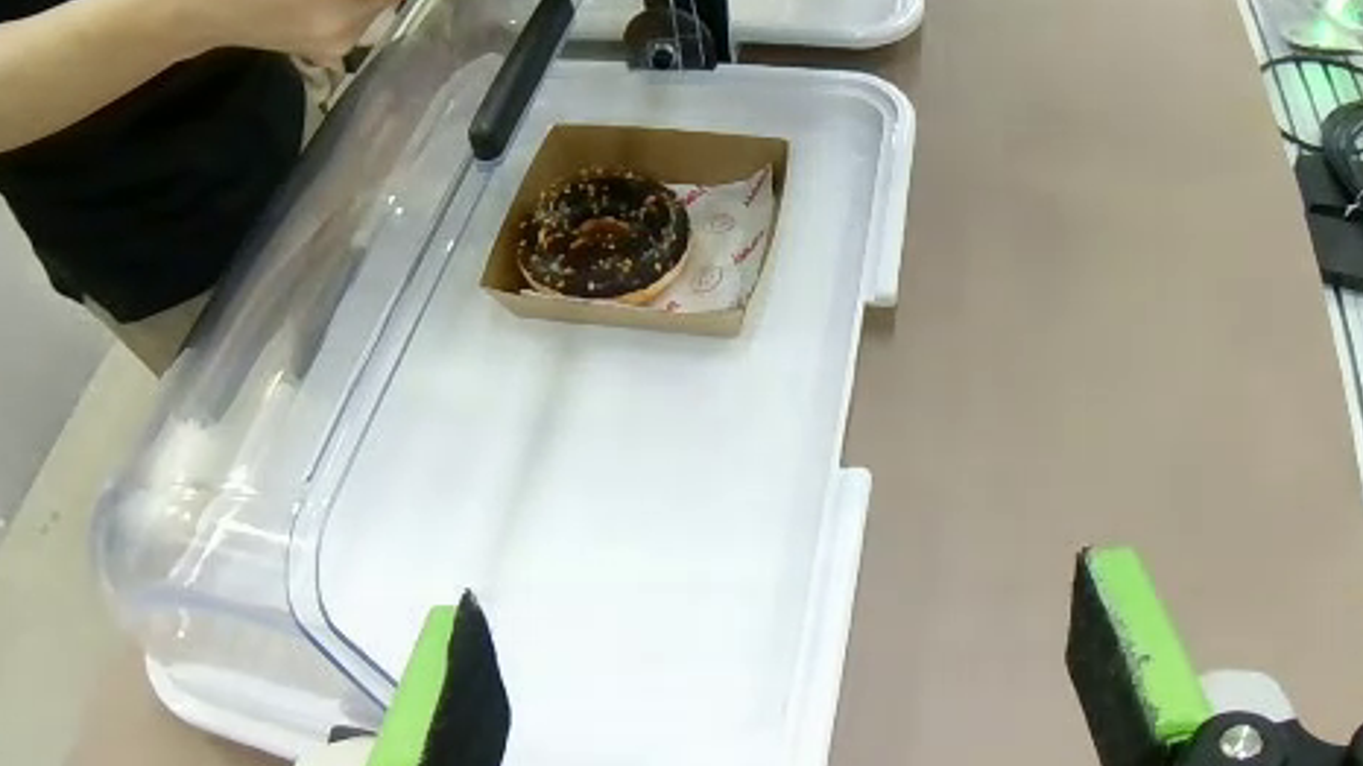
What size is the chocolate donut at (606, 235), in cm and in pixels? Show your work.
Real span: about 9.0 cm
Edges: (523, 226), (686, 242)
Apparent span = sqrt((686 - 523)^2 + (242 - 226)^2) = 164 px
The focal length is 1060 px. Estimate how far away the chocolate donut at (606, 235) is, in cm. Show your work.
Distance from the camera = focal length * real span / apparent span = 1060 * 9.0 / 164 = 58.2 cm
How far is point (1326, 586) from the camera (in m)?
0.41
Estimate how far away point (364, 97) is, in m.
0.44
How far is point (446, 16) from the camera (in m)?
0.45
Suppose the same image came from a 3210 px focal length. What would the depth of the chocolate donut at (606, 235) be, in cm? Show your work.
Distance from the camera = focal length * real span / apparent span = 3210 * 9.0 / 164 = 176.2 cm
